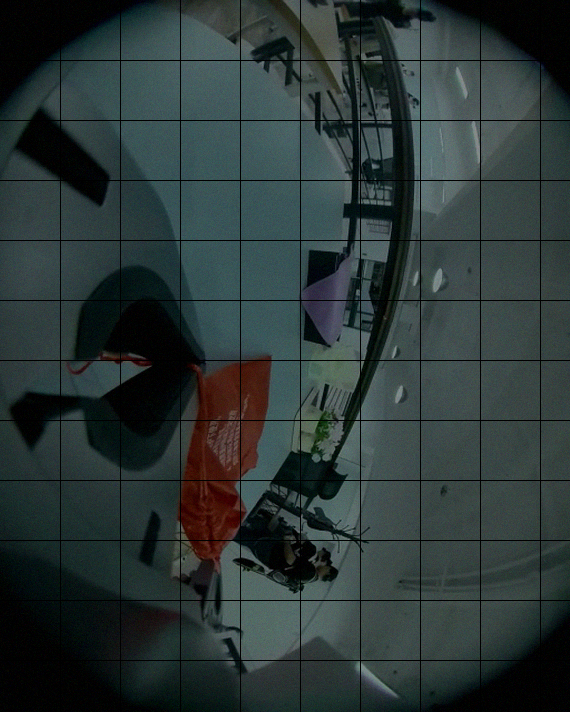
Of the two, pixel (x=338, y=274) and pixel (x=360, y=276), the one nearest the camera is pixel (x=338, y=274).
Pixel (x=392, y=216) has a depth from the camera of 479 millimetres.
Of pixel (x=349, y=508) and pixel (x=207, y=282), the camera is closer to pixel (x=207, y=282).
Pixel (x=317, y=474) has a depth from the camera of 1189 millimetres.
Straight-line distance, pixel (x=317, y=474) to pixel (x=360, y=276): 6248 millimetres.
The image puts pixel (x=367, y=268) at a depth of 5297 millimetres.
